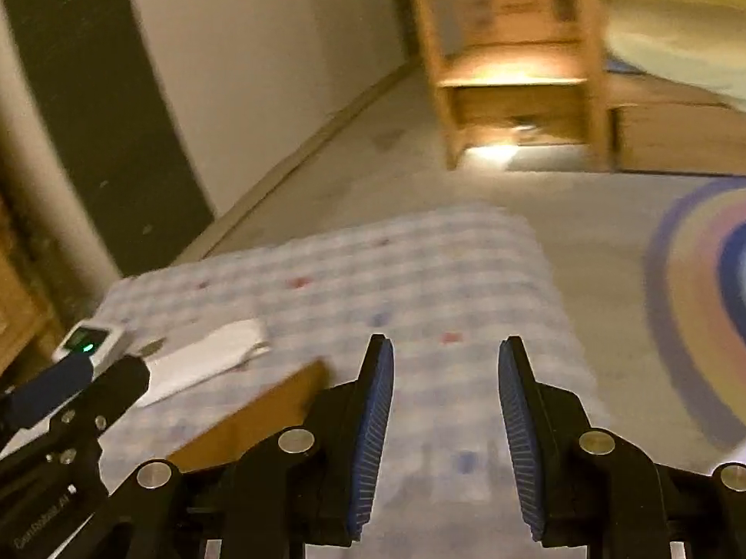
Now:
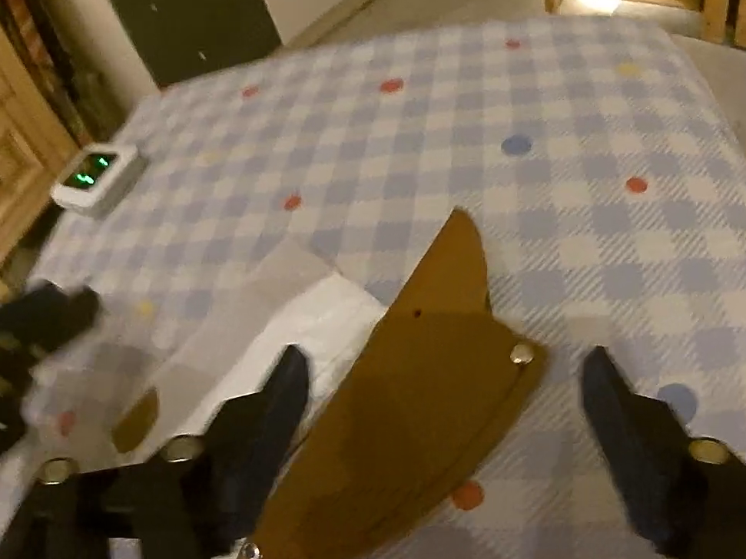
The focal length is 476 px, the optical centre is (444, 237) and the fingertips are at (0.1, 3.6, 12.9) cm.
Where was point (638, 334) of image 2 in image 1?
[452, 424]
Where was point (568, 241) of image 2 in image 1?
[412, 377]
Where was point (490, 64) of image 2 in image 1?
[366, 260]
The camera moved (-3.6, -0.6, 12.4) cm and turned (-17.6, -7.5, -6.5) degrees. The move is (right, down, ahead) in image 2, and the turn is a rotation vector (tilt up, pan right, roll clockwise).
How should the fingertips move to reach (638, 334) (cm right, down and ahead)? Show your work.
Same point in image 1: (452, 424)
Lens distortion: too large to triangulate
Depth by eye ≈ 14.9 cm
Right of the camera ≈ 6.6 cm
Down from the camera ≈ 3.3 cm
Offset = (right, down, depth) − fingertips = (6.6, 3.3, 14.9) − (0.1, 3.6, 12.9) = (6.5, -0.3, 2.0) cm
Would closing now pinch that exact spot? no
